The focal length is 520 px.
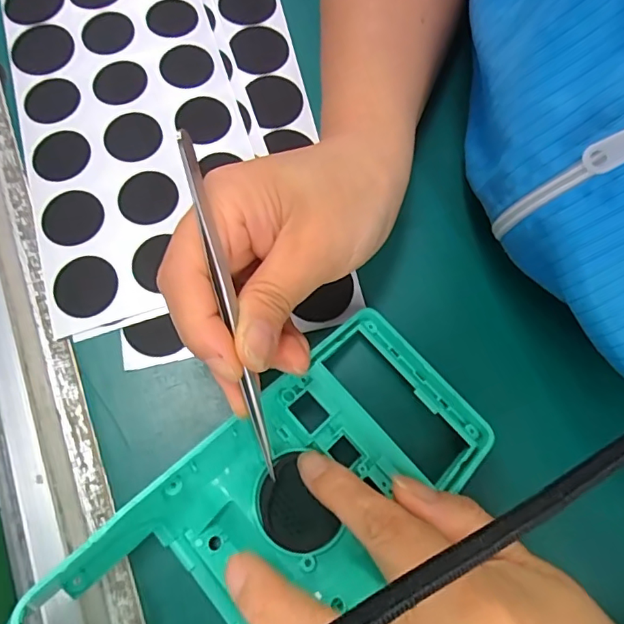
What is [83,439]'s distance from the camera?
0.775 feet

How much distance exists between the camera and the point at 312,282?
0.638 feet

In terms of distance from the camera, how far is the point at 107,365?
241 millimetres

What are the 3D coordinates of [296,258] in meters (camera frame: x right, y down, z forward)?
(-0.006, -0.020, 0.188)

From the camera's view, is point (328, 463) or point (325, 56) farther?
point (325, 56)

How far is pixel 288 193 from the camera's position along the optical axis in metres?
0.185

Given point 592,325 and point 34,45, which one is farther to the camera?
point 34,45

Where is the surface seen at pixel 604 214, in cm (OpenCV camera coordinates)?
(10.3, -3.5, 18.1)

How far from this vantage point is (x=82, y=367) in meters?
0.242

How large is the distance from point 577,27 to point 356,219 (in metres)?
0.100

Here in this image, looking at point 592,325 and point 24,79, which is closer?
point 592,325

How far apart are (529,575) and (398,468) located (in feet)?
0.181

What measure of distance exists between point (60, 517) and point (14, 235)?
0.135 metres

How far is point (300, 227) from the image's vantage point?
187 mm

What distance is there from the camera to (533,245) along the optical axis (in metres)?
0.210

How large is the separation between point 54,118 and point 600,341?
0.283 meters

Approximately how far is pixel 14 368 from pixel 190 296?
0.124m

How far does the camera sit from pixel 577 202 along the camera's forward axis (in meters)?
0.187

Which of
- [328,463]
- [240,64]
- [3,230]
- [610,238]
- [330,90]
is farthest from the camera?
[240,64]

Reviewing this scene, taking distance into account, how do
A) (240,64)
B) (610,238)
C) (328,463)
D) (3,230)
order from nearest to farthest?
(610,238) < (328,463) < (3,230) < (240,64)

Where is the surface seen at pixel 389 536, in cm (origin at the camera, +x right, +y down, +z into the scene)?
(2.6, 7.4, 18.6)

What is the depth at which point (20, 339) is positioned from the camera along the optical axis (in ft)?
0.804

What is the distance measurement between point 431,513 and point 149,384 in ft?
0.430
